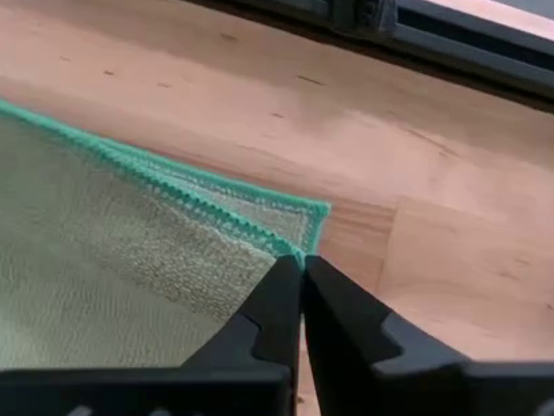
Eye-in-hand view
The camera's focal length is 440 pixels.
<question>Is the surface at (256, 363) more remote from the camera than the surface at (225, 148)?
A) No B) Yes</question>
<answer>A</answer>
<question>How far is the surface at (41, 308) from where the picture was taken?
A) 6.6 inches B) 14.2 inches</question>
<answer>A</answer>
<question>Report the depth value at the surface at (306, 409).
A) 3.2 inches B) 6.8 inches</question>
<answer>B</answer>
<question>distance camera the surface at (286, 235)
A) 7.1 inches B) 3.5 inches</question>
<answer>A</answer>
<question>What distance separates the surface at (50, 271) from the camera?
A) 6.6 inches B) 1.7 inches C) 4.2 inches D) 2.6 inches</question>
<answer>A</answer>
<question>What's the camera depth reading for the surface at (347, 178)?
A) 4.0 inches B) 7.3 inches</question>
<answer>B</answer>
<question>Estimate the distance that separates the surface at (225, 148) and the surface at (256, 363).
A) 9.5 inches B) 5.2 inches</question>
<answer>B</answer>
